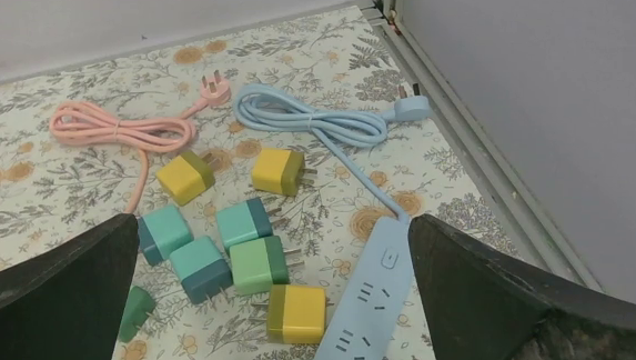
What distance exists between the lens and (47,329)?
0.289ft

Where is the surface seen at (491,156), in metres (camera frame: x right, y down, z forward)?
(0.186, -0.026, 0.538)

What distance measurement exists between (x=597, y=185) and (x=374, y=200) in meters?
0.189

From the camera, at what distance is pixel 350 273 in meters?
0.424

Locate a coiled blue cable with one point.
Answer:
[311,122]

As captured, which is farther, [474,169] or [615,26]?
[474,169]

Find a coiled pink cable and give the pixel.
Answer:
(122, 130)

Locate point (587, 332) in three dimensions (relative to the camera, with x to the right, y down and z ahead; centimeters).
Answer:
(3.7, 2.1, 7.0)

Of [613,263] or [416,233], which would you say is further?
[613,263]

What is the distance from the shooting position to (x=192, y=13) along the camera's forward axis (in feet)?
2.139

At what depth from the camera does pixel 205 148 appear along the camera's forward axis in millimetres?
523

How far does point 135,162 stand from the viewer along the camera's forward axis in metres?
0.513

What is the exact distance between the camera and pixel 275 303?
0.379 meters

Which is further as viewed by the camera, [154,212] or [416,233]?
[154,212]

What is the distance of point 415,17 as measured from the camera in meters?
0.670

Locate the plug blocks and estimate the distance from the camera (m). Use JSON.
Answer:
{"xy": [244, 250], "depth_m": 0.411}

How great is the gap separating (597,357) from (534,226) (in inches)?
17.74

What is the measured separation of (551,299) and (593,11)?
0.379 m

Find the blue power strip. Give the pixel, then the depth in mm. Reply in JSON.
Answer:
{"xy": [355, 339], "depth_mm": 357}

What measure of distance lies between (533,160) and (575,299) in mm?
451

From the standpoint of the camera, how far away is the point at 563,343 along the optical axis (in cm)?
7.5
